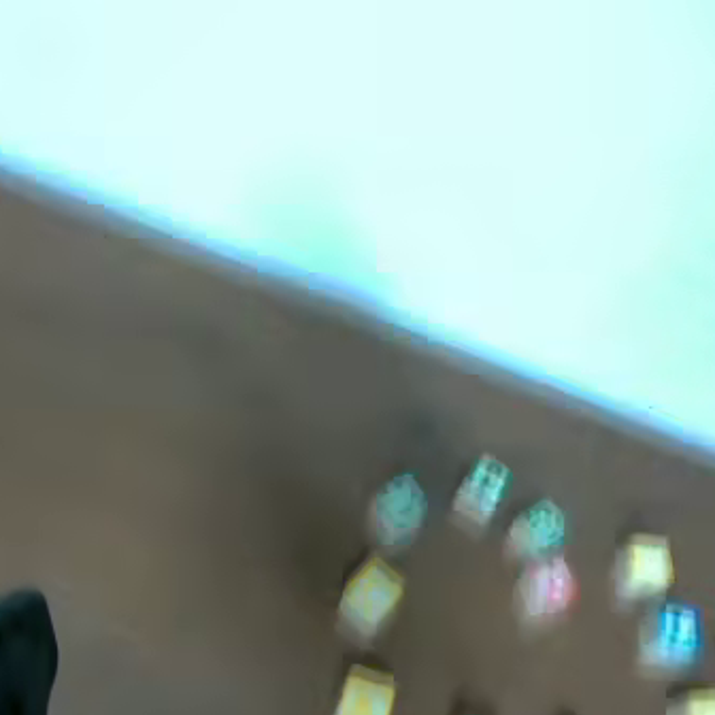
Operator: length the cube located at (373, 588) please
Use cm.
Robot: 5.6
